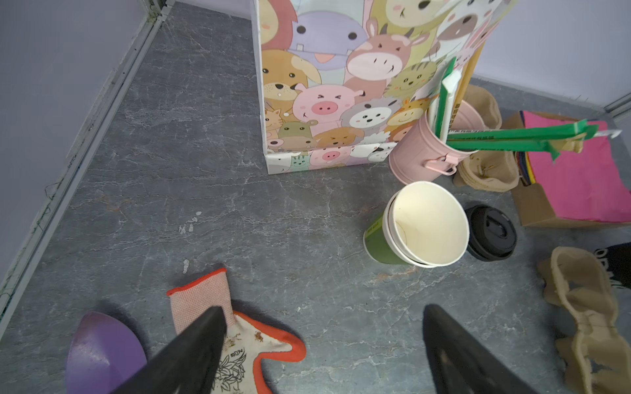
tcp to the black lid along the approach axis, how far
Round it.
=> Roughly 22 centimetres ahead of the tips.
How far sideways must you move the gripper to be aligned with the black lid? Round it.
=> Probably 28 centimetres to the right.
